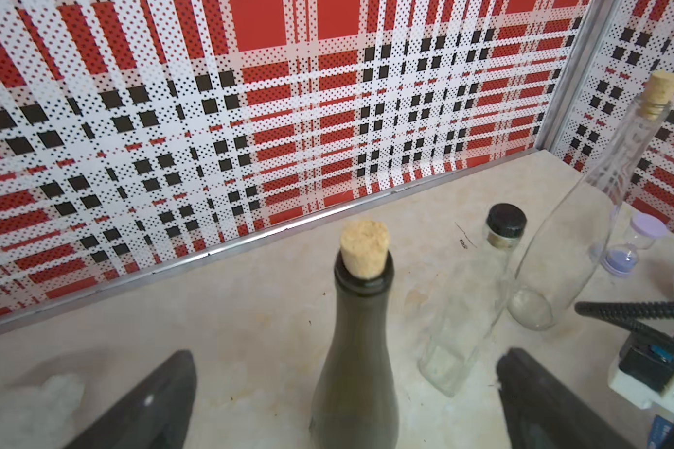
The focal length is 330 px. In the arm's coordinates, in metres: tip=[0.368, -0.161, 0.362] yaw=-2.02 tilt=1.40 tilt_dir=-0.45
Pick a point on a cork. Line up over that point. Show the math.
Cork: pixel (365, 239)
Going straight down, the gripper lands: below the picture
Error right in the picture ≈ 0.008 m
Error up in the picture ≈ 0.055 m
Picture right, in the arm's axes = (cos(yaw), sin(yaw)) = (cos(-2.02), sin(-2.02)) = (-0.434, -0.901)
Picture up, in the arm's axes = (-sin(yaw), cos(yaw)) = (0.901, -0.434)
Move = error right × picture right + error up × picture up = 0.008 × (-0.434, -0.901) + 0.055 × (0.901, -0.434) = (0.046, -0.031) m
Goal = tip + move = (0.368, -0.161) + (0.046, -0.031) = (0.414, -0.192) m
Distance to move = √(0.046² + (-0.031)²) = 0.055 m
Lined up before the move (within 0.02 m)? 0.055 ≥ 0.02, so no
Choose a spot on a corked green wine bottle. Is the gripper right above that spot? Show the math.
Corked green wine bottle: pixel (353, 421)
Going straight down, the gripper lands: below the picture
Error right in the picture ≈ 0.004 m
Error up in the picture ≈ 0.036 m
Picture right, in the arm's axes = (cos(yaw), sin(yaw)) = (cos(-2.02), sin(-2.02)) = (-0.434, -0.901)
Picture up, in the arm's axes = (-sin(yaw), cos(yaw)) = (0.901, -0.434)
Move = error right × picture right + error up × picture up = 0.004 × (-0.434, -0.901) + 0.036 × (0.901, -0.434) = (0.031, -0.019) m
Goal = tip + move = (0.368, -0.161) + (0.031, -0.019) = (0.399, -0.180) m
Distance to move = √(0.031² + (-0.019)²) = 0.036 m
Lined up (within 0.02 m)? 0.036 ≥ 0.02, so no
